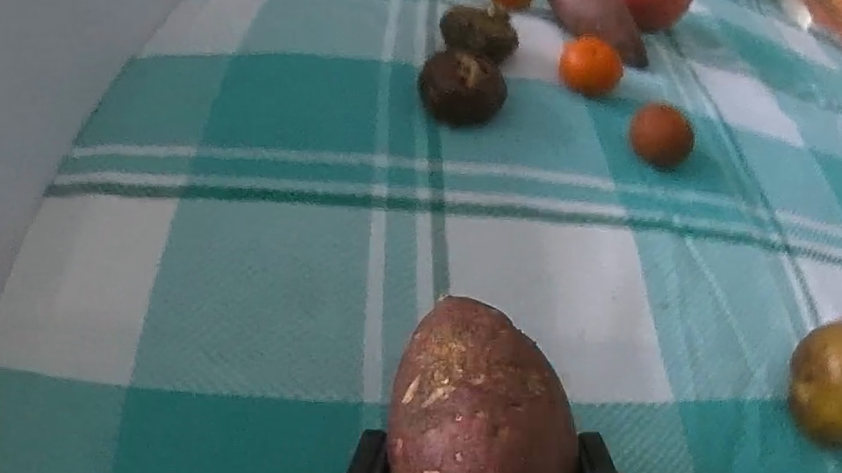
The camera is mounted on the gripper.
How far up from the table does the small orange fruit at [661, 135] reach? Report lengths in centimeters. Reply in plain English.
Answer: I'd say 2.4 cm.
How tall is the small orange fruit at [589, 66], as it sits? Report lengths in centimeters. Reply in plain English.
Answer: It's 2.4 cm tall.
